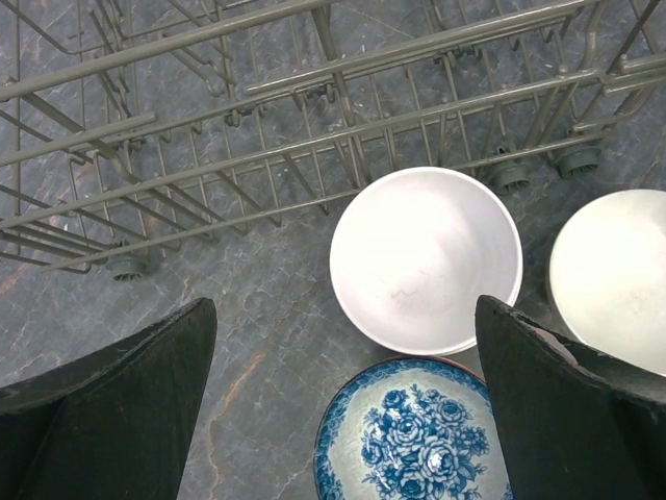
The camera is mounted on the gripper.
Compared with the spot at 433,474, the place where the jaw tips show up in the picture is higher.
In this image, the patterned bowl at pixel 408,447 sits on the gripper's right.
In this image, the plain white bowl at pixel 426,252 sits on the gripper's right.
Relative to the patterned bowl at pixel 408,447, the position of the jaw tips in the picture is higher.
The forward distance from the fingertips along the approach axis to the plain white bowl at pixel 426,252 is 11.3 cm.
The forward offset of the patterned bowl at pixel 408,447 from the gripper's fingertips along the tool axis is 0.7 cm.
